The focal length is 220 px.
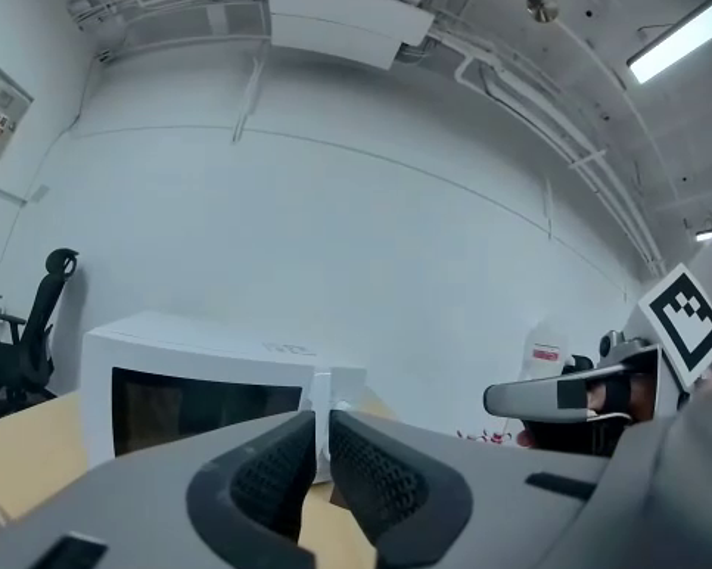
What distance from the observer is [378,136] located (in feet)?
4.92

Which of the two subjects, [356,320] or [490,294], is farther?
[490,294]

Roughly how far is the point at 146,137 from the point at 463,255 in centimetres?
244.2

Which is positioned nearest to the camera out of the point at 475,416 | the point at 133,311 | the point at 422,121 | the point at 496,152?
the point at 133,311

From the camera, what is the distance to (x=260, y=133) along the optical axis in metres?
1.27

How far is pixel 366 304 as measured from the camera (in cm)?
131.4

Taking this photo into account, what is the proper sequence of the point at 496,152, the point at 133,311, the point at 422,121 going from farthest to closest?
the point at 496,152 > the point at 422,121 > the point at 133,311

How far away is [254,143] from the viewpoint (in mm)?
1255

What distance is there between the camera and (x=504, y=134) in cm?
195.0

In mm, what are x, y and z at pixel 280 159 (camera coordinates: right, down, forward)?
(-456, -806, 1288)

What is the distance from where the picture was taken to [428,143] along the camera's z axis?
1.62 m

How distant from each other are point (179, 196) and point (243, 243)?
21.72 inches

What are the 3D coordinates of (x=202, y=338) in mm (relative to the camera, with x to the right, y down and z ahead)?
(-280, 97, 345)

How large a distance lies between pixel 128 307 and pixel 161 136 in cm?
121.9

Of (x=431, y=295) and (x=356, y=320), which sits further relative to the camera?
(x=431, y=295)

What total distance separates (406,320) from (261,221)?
105.2 centimetres

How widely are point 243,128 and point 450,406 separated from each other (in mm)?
2373

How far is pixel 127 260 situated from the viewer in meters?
0.95

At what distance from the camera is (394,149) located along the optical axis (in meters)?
1.52

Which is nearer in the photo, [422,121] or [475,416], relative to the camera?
[475,416]

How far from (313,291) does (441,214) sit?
41.15 inches

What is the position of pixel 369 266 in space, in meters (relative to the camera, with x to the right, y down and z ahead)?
(0.081, -0.111, 1.348)

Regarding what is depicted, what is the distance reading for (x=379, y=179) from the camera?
57.01 inches
